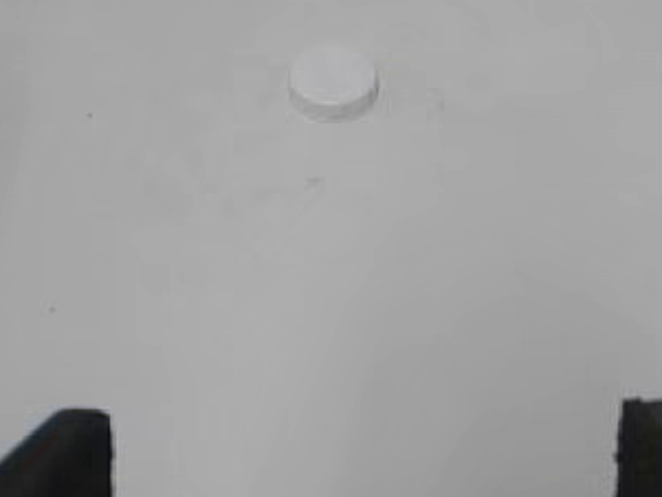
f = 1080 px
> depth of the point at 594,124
48.0 cm.
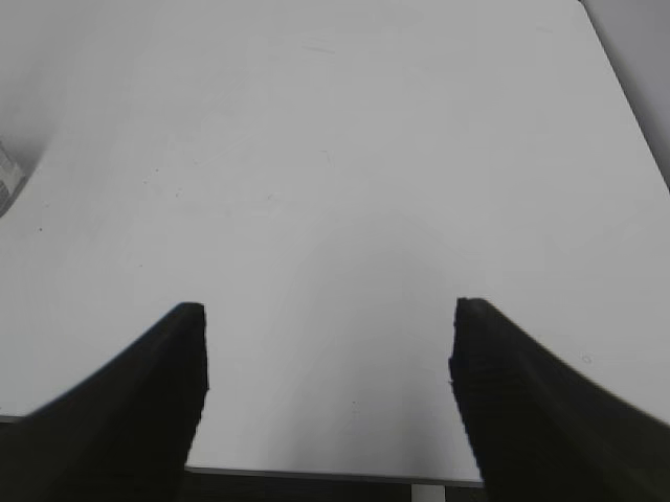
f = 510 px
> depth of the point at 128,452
7.8 cm.
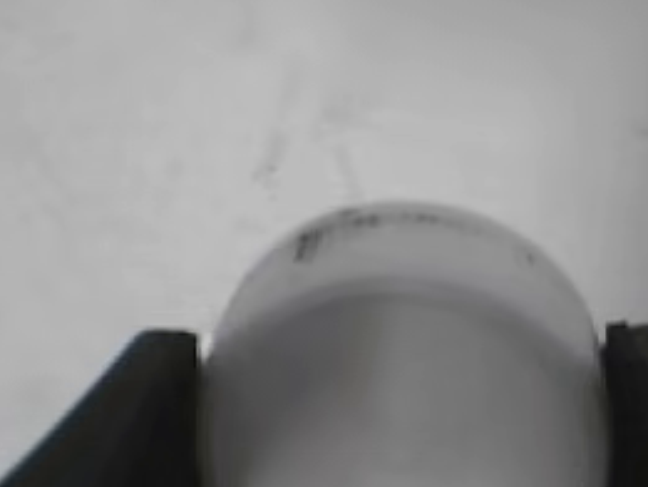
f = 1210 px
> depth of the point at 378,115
22.4 cm.
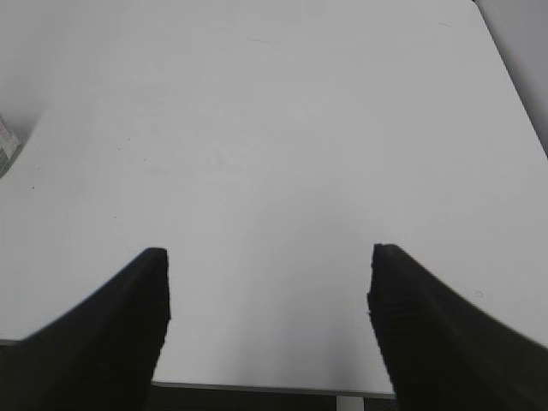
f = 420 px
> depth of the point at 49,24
59.3 cm.
